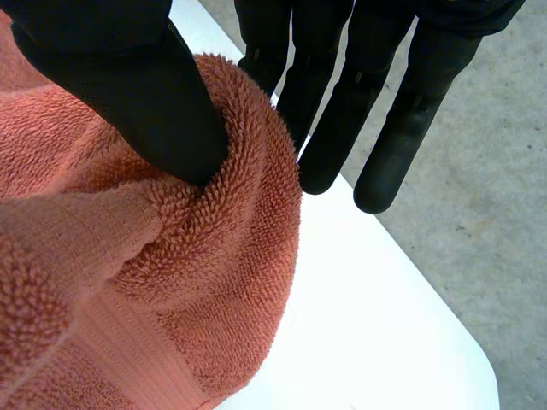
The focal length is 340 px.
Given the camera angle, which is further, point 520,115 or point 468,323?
point 468,323

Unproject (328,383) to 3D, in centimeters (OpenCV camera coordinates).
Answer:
(5.4, 16.7, 30.9)

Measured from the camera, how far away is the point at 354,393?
0.322 meters

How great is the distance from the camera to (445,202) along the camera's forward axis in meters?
0.590

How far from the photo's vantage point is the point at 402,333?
449 mm

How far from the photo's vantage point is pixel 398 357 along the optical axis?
0.408 m

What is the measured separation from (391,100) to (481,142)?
161 millimetres

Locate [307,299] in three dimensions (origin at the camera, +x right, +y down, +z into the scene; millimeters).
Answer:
(39, 104, 360)

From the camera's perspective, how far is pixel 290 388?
27.7cm

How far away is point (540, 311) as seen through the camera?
21.93 inches

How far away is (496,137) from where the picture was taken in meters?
0.531

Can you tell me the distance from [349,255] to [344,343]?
14.8 cm

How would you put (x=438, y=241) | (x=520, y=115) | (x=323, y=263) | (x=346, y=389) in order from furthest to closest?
1. (x=438, y=241)
2. (x=520, y=115)
3. (x=323, y=263)
4. (x=346, y=389)

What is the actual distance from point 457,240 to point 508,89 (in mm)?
257

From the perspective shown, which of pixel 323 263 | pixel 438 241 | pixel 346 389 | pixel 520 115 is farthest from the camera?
pixel 438 241

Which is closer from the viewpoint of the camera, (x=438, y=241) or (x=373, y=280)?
(x=373, y=280)

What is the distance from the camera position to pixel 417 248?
633mm

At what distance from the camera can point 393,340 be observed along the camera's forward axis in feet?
1.395

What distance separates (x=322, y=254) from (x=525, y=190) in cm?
35.9

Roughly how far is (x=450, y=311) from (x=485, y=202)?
0.213 m

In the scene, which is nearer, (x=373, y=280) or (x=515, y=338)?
(x=373, y=280)

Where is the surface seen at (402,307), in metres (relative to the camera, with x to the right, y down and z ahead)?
(0.197, 0.156, 0.498)

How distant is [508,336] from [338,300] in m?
0.412
